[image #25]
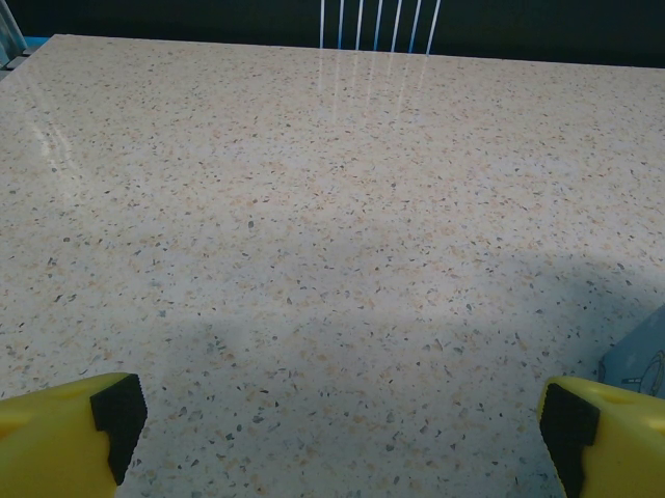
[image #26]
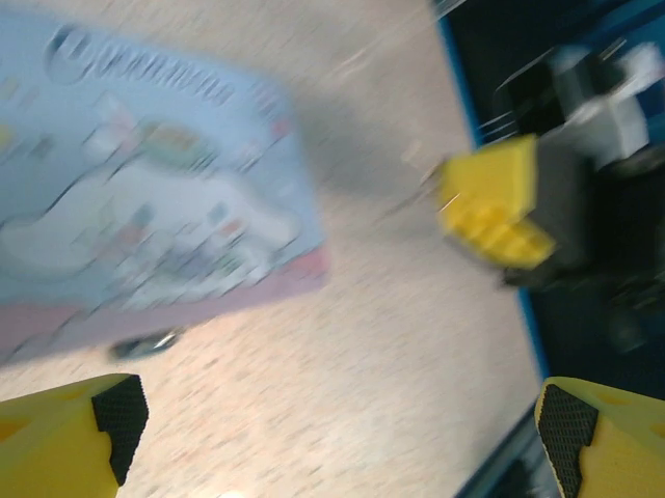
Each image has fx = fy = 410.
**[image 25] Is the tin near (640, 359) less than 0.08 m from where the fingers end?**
no

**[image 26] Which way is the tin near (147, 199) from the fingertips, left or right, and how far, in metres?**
0.079 m to the left

